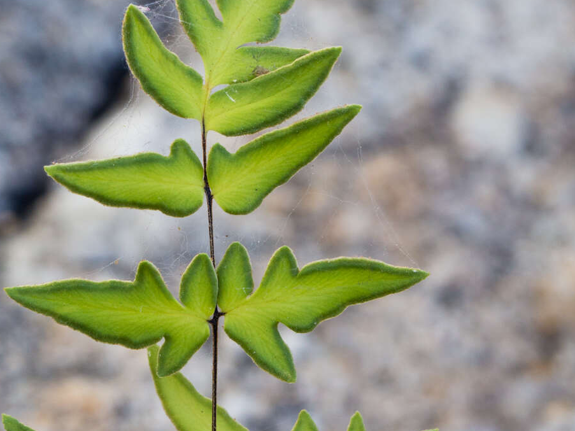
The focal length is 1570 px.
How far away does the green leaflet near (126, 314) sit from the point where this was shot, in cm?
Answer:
approximately 23.7 centimetres
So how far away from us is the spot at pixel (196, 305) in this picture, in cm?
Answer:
approximately 24.1 centimetres
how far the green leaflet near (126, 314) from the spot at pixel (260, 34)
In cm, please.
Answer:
approximately 4.8 centimetres
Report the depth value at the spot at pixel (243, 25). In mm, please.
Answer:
approximately 240 millimetres
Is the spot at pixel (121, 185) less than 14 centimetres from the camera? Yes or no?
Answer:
no
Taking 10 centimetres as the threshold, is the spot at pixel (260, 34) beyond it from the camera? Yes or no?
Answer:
yes
